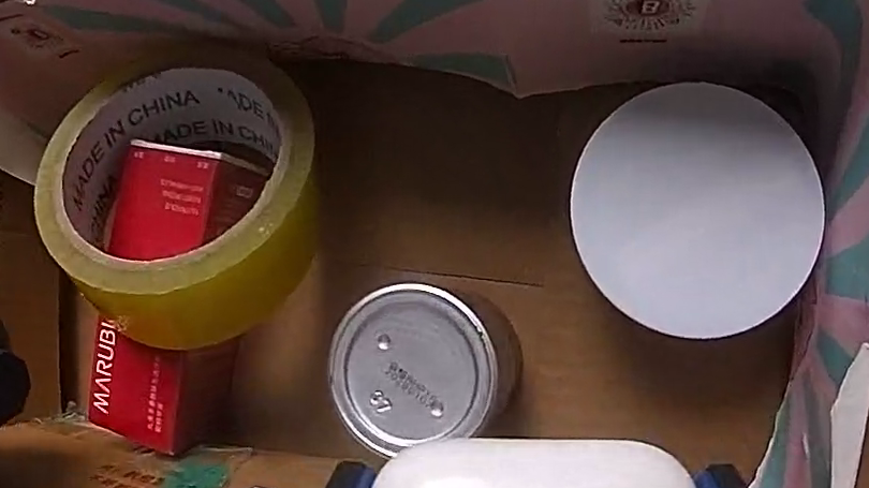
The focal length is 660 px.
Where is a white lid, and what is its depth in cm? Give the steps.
Pixel: (700, 216)
Endpoints: (697, 83), (697, 338)
Size in pixels = 338 − 83 = 255 px
Actual size ≈ 6.8 cm
Distance from the camera = focal length × actual size ÷ size in pixels = 660 × 6.8 ÷ 255 = 17.6 cm
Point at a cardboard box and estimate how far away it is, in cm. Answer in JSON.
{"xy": [443, 177], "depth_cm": 21.8}
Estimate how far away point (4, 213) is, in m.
0.20
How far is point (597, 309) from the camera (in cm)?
21.3
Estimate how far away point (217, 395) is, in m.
0.23
